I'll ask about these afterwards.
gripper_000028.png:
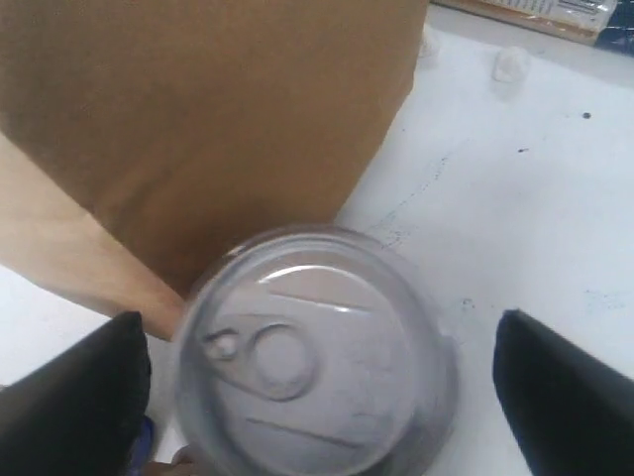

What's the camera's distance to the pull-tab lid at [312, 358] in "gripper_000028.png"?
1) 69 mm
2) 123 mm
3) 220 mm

2

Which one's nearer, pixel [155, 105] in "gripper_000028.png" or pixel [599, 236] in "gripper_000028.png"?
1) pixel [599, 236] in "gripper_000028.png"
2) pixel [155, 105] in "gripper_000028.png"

2

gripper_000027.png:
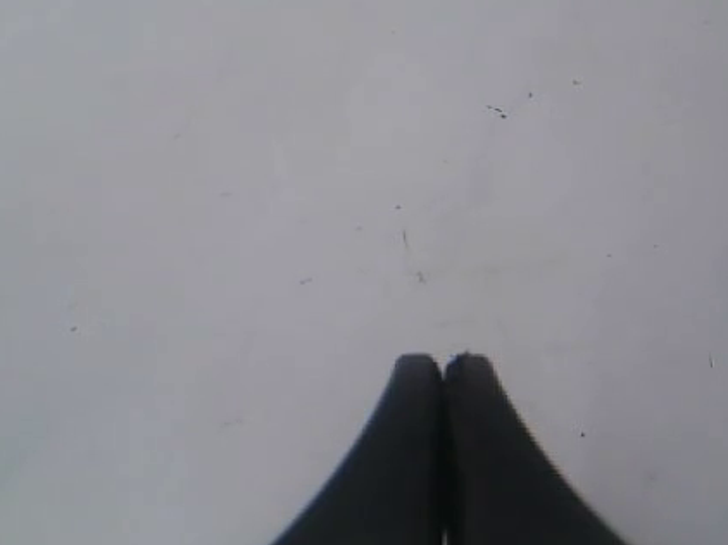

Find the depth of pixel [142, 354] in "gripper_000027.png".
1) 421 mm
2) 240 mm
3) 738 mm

2

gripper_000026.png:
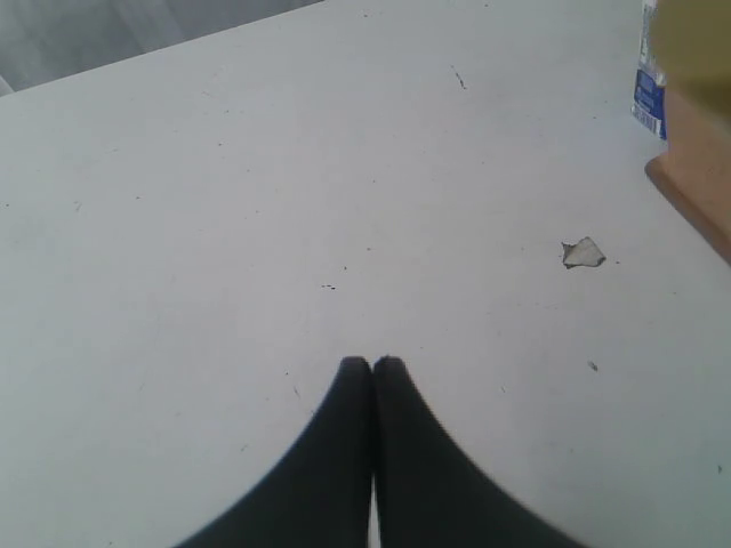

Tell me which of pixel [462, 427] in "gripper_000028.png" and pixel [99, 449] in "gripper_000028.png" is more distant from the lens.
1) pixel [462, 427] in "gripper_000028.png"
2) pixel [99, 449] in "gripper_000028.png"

1

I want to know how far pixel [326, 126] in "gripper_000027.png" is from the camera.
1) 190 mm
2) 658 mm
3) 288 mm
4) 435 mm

3

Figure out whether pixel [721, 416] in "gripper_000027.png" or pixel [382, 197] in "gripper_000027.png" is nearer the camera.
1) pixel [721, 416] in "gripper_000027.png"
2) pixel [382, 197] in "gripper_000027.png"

1

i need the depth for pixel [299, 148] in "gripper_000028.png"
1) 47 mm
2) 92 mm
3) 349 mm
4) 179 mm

4

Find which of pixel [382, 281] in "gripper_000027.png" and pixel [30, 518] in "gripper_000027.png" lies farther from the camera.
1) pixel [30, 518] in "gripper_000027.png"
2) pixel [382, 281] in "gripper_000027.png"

2

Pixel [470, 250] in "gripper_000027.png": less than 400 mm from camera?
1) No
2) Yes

2

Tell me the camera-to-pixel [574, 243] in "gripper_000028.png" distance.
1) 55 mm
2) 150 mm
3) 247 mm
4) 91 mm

3

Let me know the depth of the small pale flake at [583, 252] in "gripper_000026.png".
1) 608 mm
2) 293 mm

2

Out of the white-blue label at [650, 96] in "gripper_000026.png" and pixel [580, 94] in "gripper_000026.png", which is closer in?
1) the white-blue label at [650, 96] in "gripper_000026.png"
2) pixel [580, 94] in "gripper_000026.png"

1

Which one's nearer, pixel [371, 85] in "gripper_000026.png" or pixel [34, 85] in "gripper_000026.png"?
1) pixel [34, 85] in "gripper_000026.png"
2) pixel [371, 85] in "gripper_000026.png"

2

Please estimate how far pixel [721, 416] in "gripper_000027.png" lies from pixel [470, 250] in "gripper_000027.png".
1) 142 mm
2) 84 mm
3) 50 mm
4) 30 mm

2

